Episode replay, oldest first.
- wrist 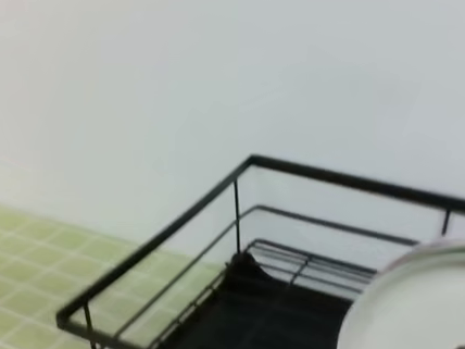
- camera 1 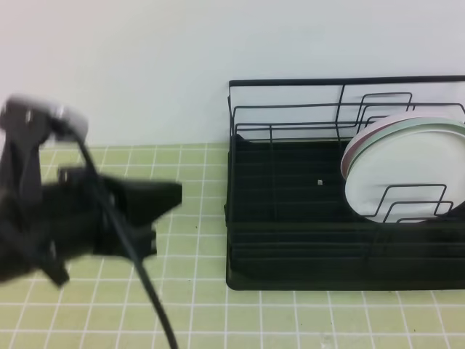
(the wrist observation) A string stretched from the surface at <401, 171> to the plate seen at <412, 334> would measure twenty-two centimetres.
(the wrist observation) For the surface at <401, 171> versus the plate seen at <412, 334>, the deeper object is the surface at <401, 171>.
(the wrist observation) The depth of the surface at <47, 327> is sixty-four centimetres.
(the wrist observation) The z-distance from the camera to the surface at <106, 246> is eighty centimetres.
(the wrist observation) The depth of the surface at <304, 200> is seventy-one centimetres.
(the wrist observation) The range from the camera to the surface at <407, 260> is forty-four centimetres.
